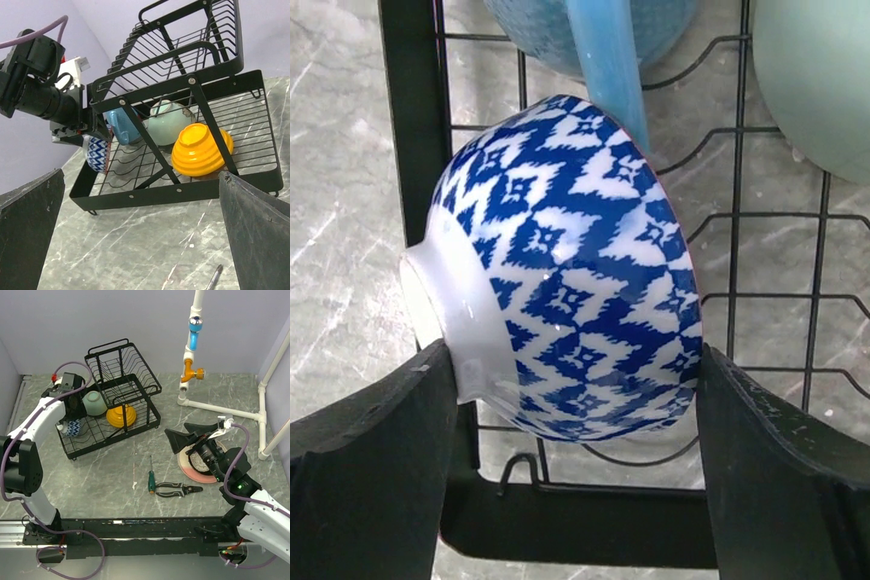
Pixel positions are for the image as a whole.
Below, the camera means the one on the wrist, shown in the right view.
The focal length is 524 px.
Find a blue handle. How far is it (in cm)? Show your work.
Position in the image: (607, 67)
Edge pixels: (585, 80), (638, 71)
Span in the image = sqrt((638 - 585)^2 + (80 - 71)^2) = 54 px
Actual span: about 1.4 cm
Depth = focal length * actual span / span in the image = 524 * 1.4 / 54 = 13.6 cm
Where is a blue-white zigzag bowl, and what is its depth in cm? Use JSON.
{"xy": [572, 260], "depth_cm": 12.4}
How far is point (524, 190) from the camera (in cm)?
12.9
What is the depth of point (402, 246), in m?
0.26
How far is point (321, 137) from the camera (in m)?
0.25
